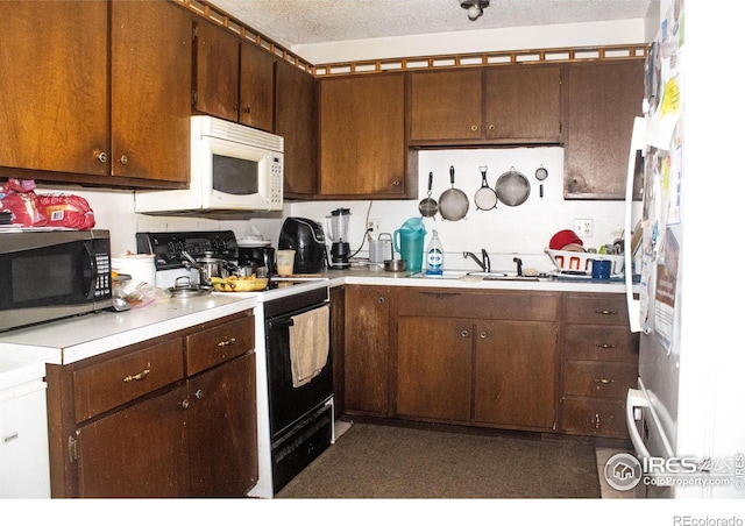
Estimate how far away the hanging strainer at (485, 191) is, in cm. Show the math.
Endpoints: (479, 167), (493, 209)
Physical span ≈ 27.9 cm
Span in pixels = sqrt((493 - 479)^2 + (209 - 167)^2) = 44 px
Focal length ≈ 600 px
Depth = focal length * physical span / span in pixels = 600 * 27.9 / 44 = 380.5 cm
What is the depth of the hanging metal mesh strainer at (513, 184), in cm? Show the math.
Endpoints: (513, 167), (513, 207)
Physical span ≈ 24.6 cm
Span in pixels = 207 - 167 = 40 px
Depth = focal length * physical span / span in pixels = 600 * 24.6 / 40 = 369.0 cm
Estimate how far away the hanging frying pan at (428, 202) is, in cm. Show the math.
Endpoints: (429, 172), (434, 217)
Physical span ≈ 28.7 cm
Span in pixels = sqrt((434 - 429)^2 + (217 - 172)^2) = 45 px
Depth = focal length * physical span / span in pixels = 600 * 28.7 / 45 = 382.7 cm
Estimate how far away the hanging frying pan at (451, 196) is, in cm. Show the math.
Endpoints: (454, 169), (439, 214)
Physical span ≈ 30.1 cm
Span in pixels = sqrt((454 - 439)^2 + (214 - 169)^2) = 47 px
Depth = focal length * physical span / span in pixels = 600 * 30.1 / 47 = 384.3 cm
